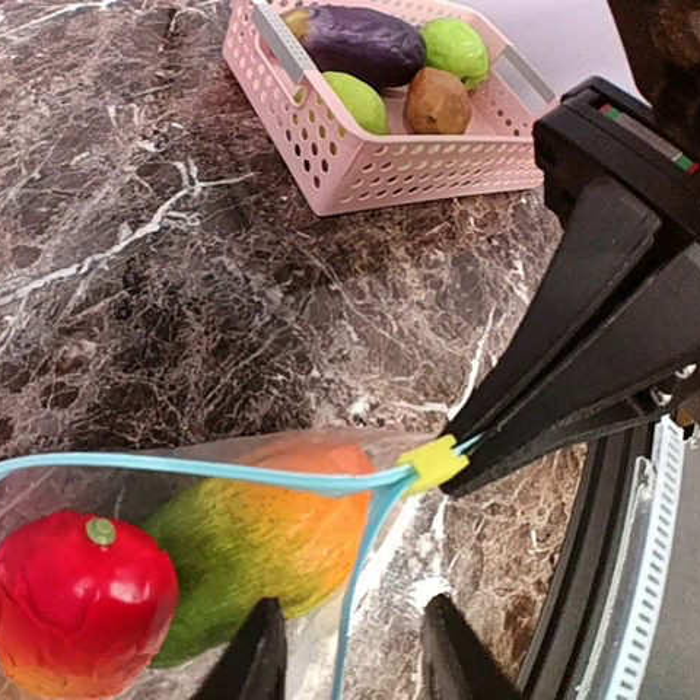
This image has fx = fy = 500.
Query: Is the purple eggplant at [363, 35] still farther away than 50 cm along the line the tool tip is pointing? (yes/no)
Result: No
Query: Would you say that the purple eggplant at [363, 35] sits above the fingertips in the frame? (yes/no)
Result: Yes
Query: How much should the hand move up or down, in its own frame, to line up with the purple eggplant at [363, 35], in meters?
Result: 0.180 m up
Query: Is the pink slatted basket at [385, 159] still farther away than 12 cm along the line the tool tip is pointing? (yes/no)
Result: Yes
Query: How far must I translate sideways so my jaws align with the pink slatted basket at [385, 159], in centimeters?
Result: 2.1 cm to the right
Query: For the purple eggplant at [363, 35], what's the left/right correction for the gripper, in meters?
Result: 0.012 m to the right
